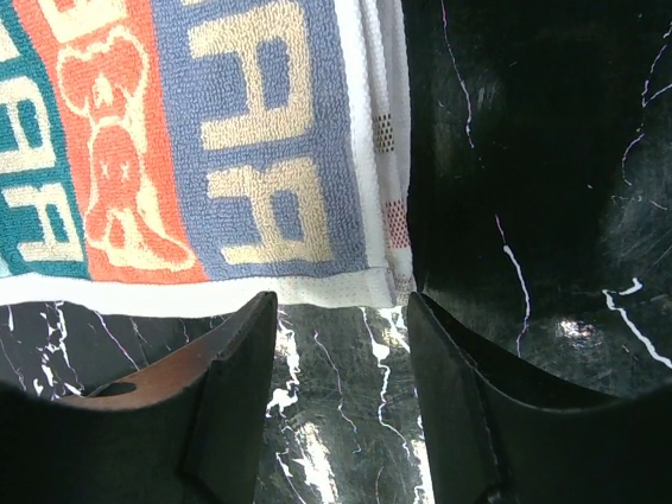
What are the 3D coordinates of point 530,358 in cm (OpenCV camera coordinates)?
(6.5, 3.6, 15.5)

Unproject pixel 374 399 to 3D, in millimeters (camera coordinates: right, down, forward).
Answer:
(15, 59, 186)

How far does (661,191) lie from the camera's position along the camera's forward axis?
0.406 ft

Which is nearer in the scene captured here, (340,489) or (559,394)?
(559,394)

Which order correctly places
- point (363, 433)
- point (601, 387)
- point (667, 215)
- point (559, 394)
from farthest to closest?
point (363, 433)
point (601, 387)
point (667, 215)
point (559, 394)

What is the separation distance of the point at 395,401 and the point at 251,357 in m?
0.089

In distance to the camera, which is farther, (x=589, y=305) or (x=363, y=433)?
(x=363, y=433)

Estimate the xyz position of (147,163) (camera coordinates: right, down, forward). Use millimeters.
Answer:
(-63, -30, 156)

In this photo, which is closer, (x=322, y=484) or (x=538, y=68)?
(x=538, y=68)

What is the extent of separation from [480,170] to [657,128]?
0.153ft

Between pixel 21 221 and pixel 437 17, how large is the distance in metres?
0.184

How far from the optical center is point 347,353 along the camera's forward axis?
0.603 feet

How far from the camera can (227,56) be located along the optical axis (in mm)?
132

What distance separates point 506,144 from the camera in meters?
0.135

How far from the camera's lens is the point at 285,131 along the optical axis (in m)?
0.132

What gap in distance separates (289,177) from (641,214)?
101mm

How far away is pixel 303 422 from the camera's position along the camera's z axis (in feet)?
0.676

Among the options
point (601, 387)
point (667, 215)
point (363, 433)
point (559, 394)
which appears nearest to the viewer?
point (559, 394)

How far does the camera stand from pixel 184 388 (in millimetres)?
76

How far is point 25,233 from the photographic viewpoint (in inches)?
7.88

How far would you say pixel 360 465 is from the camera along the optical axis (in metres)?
0.201

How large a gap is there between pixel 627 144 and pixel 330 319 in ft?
0.376

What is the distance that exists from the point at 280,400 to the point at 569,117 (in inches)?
6.23
